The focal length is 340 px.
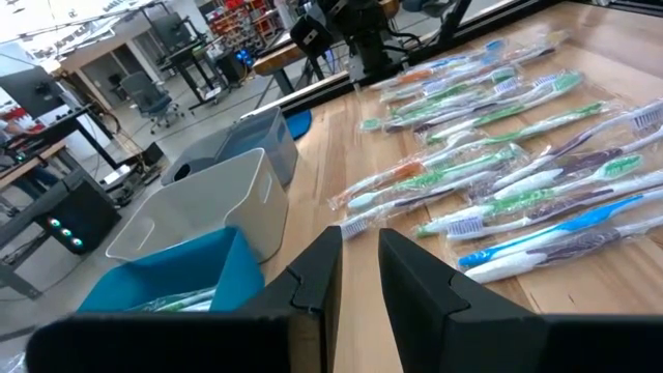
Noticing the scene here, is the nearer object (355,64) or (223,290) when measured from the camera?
(223,290)

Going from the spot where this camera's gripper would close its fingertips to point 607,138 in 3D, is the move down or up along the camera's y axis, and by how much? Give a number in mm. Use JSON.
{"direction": "up", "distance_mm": 67}

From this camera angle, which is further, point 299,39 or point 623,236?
point 299,39

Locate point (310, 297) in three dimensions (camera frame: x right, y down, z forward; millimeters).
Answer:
(-4, 20, 62)

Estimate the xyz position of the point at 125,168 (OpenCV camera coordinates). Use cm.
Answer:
(-281.0, -29.8, 449.5)

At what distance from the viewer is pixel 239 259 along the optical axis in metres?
0.326

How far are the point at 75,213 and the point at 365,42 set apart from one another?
364.5 cm

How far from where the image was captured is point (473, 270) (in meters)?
0.251

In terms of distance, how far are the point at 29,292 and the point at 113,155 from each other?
233.4 centimetres

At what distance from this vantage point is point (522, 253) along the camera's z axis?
0.247 metres

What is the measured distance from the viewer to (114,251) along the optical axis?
395mm

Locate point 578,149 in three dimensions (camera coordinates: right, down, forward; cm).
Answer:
(22.9, -3.8, 31.2)

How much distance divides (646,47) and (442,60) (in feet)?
0.973

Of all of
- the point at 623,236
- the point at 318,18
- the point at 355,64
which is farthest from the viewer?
the point at 355,64

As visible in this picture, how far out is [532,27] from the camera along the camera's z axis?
2.011 ft

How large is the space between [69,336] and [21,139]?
451.1 cm

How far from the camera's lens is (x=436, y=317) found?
0.205 ft

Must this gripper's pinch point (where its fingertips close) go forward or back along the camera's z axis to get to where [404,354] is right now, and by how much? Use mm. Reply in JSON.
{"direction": "back", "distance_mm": 27}

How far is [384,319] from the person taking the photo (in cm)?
25.9

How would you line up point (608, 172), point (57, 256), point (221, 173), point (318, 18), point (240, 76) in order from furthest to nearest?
point (240, 76), point (57, 256), point (318, 18), point (221, 173), point (608, 172)

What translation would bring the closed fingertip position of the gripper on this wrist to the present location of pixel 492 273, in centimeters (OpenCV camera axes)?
(10.6, 4.1, 13.5)

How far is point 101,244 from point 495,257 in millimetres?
4024

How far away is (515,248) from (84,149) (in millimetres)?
5586

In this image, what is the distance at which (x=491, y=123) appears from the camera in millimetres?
406

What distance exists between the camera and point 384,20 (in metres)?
0.664

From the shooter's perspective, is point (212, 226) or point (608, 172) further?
point (212, 226)

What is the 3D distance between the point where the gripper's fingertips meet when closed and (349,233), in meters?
0.243
